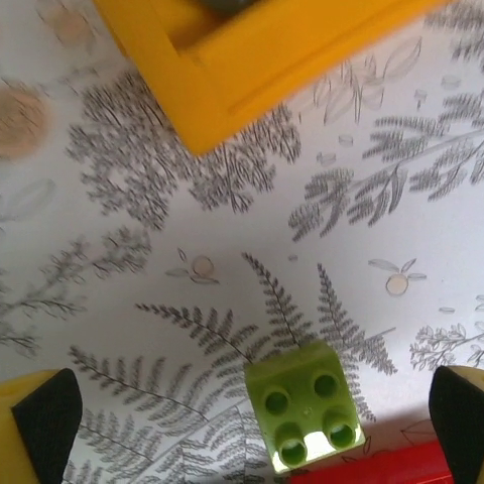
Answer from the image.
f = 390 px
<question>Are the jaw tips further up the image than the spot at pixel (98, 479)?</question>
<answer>Yes.</answer>
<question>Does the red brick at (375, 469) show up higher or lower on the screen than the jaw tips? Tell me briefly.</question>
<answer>The red brick at (375, 469) is lower in the image.</answer>
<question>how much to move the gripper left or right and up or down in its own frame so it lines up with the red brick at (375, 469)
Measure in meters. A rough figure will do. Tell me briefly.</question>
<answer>You'd move 0.04 m right and 0.06 m down.</answer>
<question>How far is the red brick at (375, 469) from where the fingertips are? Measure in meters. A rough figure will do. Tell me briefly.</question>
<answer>I estimate 0.07 m.</answer>
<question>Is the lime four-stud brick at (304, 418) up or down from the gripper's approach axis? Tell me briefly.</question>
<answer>The gripper should go down.</answer>
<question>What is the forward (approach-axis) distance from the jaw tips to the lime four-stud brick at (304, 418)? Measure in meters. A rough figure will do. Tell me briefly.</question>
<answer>About 0.02 m, forward only.</answer>
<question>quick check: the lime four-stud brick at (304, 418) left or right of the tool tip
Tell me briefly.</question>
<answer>Right, as far as I can tell.</answer>
